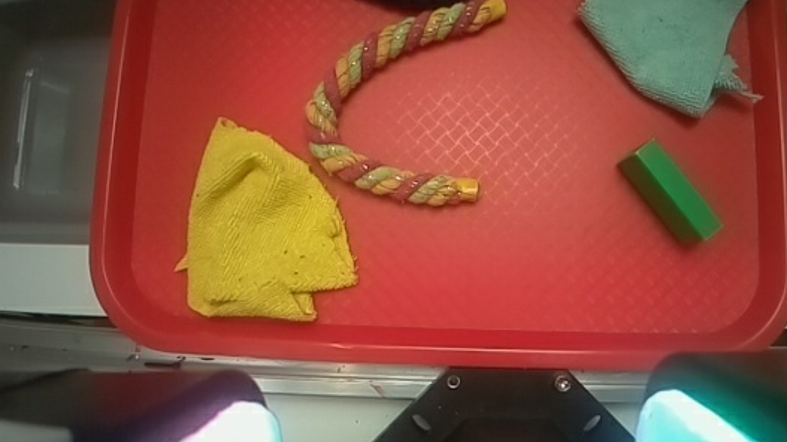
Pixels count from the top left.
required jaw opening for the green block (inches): 1.1
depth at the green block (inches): 10.1
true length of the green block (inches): 2.4
